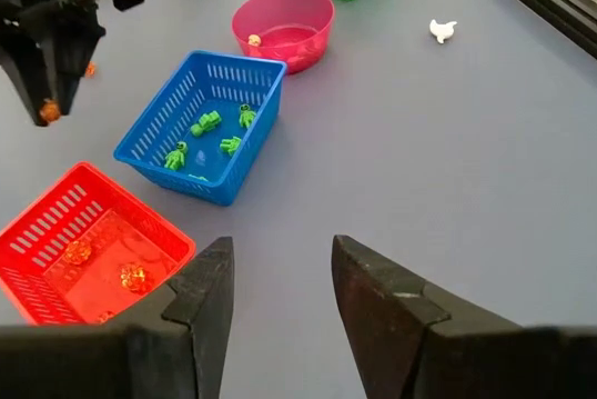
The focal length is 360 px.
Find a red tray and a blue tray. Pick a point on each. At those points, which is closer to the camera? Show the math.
Red tray: at (88, 250), depth ≈ 33.4 cm
Blue tray: at (219, 81), depth ≈ 39.4 cm
Depths: 33.4 < 39.4
Closer: red tray
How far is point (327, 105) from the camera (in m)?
0.383
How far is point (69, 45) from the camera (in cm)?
27.9
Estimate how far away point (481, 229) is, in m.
0.281
